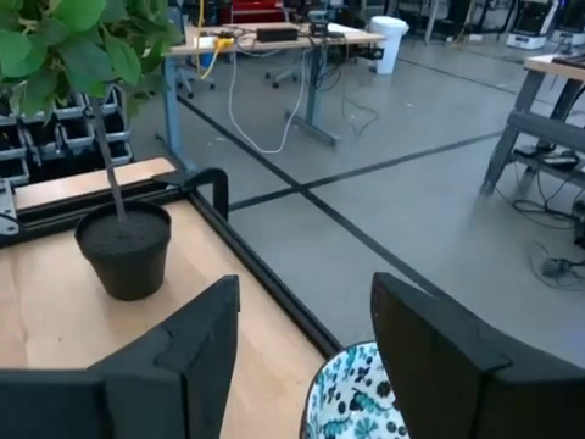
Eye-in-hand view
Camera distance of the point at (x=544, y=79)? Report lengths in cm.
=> 229.5cm
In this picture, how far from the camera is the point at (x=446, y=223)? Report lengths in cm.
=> 228.6cm
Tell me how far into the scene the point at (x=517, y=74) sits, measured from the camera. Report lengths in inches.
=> 203.8in
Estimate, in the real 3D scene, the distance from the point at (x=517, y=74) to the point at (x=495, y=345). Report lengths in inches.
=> 240.5in
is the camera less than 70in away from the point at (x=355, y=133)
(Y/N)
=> N
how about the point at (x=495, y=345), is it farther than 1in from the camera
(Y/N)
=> Y
